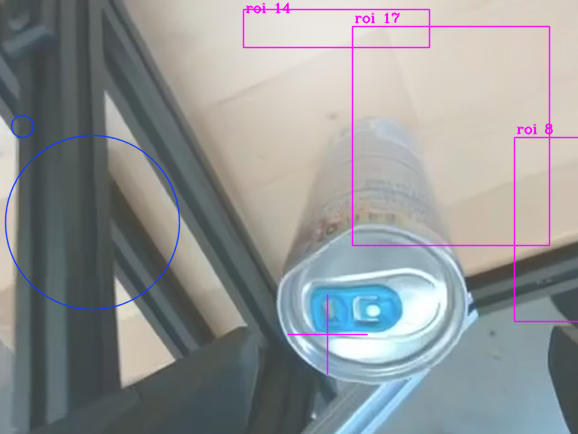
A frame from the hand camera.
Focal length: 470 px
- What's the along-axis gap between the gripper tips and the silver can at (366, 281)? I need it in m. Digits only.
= 0.014
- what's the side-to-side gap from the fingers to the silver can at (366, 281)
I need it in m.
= left: 0.007
